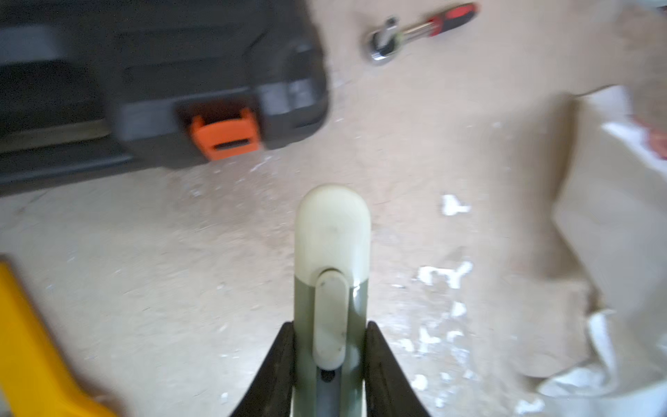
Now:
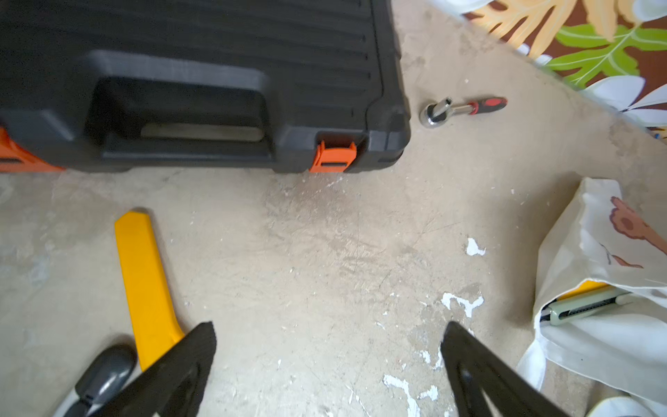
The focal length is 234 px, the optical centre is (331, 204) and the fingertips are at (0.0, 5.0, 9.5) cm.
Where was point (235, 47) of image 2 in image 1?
out of view
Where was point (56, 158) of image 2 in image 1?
out of view
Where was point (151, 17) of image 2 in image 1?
out of view
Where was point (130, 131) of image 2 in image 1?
out of view
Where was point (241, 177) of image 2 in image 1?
[129, 184]
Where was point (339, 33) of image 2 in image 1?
out of view
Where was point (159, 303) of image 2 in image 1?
[37, 370]
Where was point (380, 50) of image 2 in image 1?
out of view
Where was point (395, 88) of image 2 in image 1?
[291, 12]
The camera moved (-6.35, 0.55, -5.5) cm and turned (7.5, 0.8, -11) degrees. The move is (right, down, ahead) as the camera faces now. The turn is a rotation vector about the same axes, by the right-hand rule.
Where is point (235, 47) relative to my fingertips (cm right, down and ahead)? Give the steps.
Match in image 1: out of view, so can't triangulate
Depth by eye ≈ 17.1 cm
Right of the camera ≈ -7.0 cm
Down from the camera ≈ -10.8 cm
Offset = (right, down, depth) - fingertips = (-7.0, -10.8, 17.1) - (0.0, 5.0, 9.5) = (-7.0, -15.8, 7.6) cm
Between the fingers? no
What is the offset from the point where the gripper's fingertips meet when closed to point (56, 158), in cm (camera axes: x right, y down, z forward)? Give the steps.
Match in image 1: out of view, so can't triangulate
Depth by eye ≈ 15.1 cm
Right of the camera ≈ -17.8 cm
Down from the camera ≈ -2.8 cm
Offset = (right, down, depth) - fingertips = (-17.8, -2.8, 15.1) - (0.0, 5.0, 9.5) = (-17.8, -7.8, 5.6) cm
Between the fingers? no
